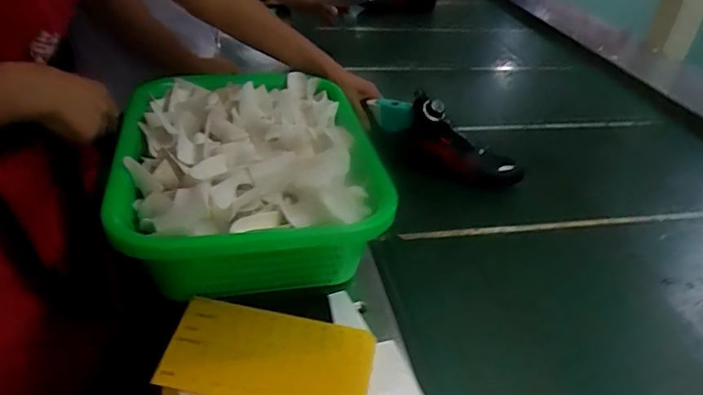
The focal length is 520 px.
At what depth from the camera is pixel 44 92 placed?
45.6 cm

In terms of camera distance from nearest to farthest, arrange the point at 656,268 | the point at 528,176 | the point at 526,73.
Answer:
1. the point at 656,268
2. the point at 528,176
3. the point at 526,73

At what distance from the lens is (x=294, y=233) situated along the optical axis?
1.619 feet

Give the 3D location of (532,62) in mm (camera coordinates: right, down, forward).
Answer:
(560, -416, 1610)

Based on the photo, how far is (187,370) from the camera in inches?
18.89

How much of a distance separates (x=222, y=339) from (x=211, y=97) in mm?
343

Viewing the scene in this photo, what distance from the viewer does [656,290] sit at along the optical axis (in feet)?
2.18

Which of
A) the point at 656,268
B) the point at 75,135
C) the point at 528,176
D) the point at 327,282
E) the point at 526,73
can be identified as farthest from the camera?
the point at 526,73

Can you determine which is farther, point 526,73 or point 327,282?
point 526,73

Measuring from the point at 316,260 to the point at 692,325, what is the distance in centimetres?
46.8

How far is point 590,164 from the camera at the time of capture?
35.18 inches

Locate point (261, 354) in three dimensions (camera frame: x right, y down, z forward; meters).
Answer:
(-0.086, 0.149, 0.496)

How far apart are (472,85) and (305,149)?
3.323 ft

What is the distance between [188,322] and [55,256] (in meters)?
0.18

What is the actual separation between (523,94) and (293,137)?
125.6 cm

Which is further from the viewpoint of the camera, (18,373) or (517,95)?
(517,95)

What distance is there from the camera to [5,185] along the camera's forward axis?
501 mm

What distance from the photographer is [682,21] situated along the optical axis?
157.1 cm

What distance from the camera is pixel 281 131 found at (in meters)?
0.64

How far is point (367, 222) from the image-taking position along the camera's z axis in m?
0.51

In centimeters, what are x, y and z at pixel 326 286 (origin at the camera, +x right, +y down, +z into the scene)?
(-2.8, 9.9, 58.6)

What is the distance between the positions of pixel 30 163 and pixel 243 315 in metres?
0.25

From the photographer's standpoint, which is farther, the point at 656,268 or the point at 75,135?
the point at 656,268
